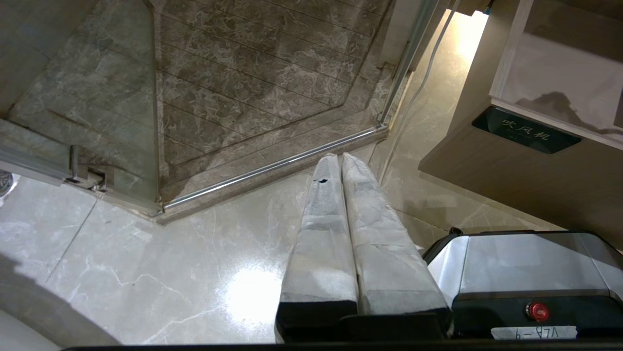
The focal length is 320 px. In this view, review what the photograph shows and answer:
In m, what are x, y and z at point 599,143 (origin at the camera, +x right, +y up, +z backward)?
(0.275, 0.037, -0.304)

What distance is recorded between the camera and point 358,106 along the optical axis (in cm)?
78.3

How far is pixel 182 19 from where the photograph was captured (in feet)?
2.78

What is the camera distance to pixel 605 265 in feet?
1.52

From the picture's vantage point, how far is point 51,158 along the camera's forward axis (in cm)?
41.5

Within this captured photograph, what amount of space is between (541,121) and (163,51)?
837 mm

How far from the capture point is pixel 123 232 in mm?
710

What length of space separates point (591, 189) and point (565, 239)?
4.82 inches

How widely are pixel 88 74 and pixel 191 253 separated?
0.39 meters

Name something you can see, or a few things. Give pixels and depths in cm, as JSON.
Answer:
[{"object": "dark label plate", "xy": [525, 131], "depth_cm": 33.1}]

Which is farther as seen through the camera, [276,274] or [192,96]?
[192,96]

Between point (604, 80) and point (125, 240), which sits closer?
point (604, 80)

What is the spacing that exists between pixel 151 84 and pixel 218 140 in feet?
0.63

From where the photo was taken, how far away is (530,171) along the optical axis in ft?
1.34

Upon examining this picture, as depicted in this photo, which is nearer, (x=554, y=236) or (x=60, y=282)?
(x=554, y=236)

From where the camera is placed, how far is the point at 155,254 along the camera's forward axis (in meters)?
0.70

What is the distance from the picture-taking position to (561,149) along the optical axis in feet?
1.10

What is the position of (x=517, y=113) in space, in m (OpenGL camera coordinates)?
(0.201, 0.066, -0.310)
